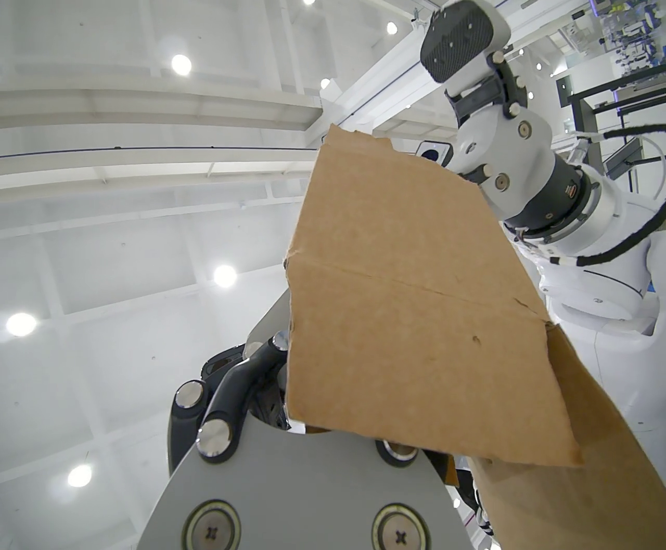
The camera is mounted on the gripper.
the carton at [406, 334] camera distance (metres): 0.06
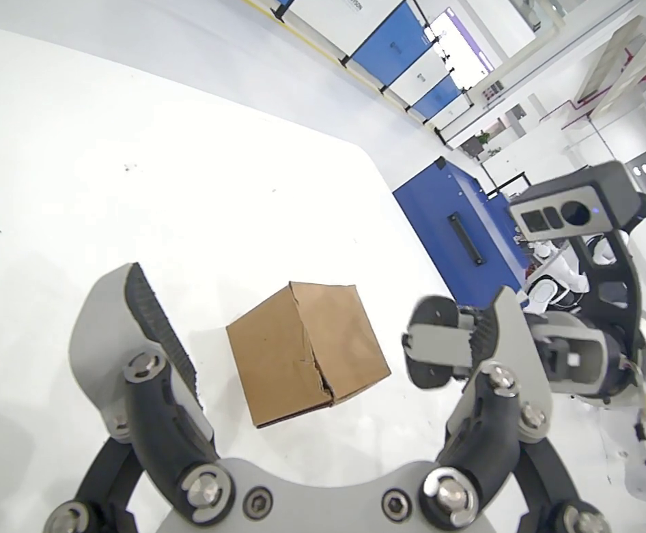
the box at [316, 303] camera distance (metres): 0.23
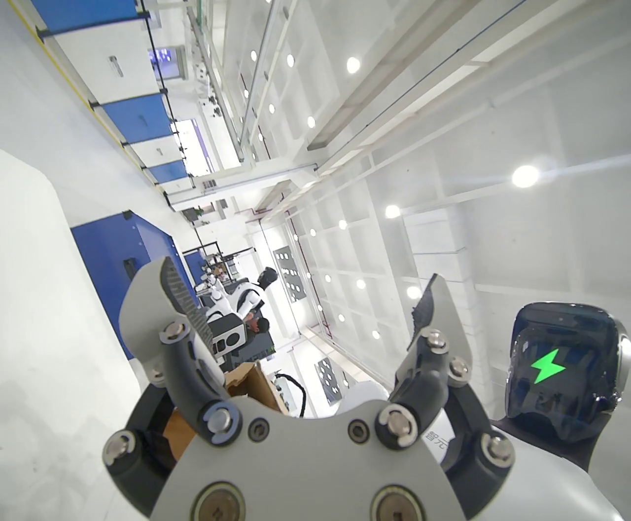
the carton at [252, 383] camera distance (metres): 0.17
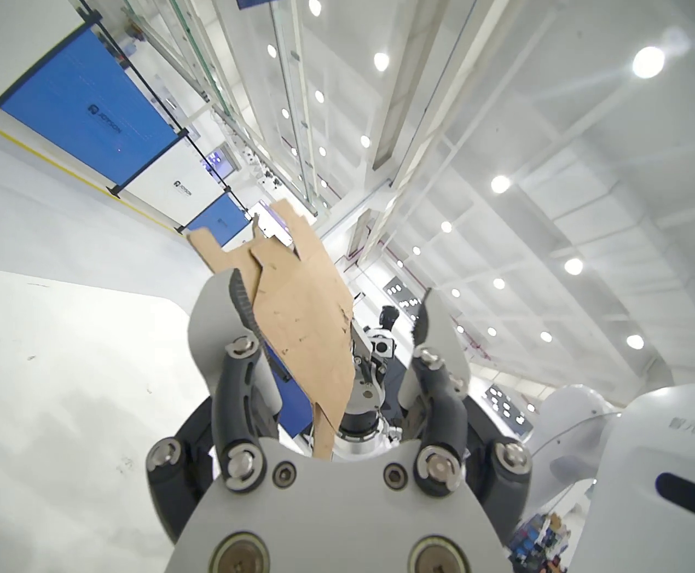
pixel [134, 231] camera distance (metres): 2.58
